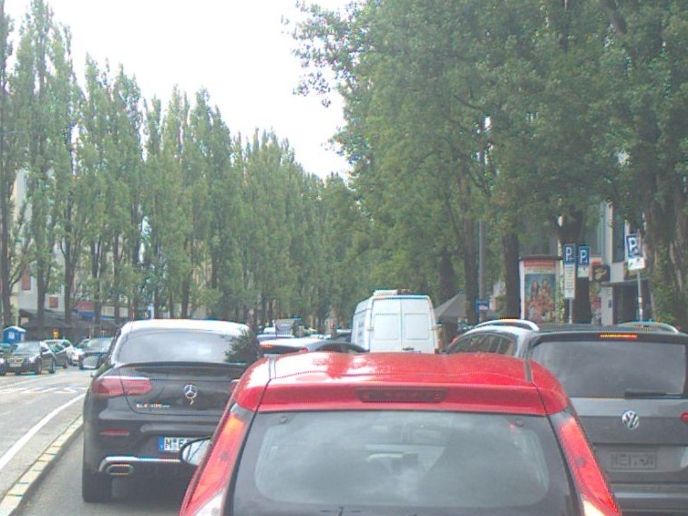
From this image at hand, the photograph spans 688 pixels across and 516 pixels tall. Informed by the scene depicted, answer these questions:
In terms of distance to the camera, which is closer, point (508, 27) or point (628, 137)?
point (628, 137)

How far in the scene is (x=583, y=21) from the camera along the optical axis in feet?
107

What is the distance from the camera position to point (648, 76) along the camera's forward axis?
28.5m

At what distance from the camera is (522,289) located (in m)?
46.7

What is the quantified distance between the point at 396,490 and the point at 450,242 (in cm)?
4868

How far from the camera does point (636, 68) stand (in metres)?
30.2

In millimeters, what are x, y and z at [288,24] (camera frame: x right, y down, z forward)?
(-1232, -4843, 32300)

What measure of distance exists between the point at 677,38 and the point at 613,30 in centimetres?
444

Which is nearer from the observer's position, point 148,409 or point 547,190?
point 148,409

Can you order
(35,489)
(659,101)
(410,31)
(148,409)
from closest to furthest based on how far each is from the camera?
(148,409), (35,489), (659,101), (410,31)

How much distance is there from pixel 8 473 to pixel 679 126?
1751 cm

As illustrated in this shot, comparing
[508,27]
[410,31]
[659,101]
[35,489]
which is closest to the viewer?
[35,489]

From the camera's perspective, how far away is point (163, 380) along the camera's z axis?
485 inches

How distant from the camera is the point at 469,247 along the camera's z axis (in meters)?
54.3

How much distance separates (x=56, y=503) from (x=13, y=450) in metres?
4.59

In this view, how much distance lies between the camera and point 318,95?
32.5m

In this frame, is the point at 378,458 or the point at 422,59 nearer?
the point at 378,458

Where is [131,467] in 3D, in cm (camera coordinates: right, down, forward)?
(-177, 166, 1212)

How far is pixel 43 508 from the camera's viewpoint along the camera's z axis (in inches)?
493

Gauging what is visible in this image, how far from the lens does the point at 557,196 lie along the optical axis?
110 ft

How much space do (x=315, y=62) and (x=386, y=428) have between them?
27363 millimetres

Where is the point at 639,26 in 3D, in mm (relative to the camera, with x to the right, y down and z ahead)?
(5486, -4096, 28352)

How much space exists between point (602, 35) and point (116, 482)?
22.0 metres
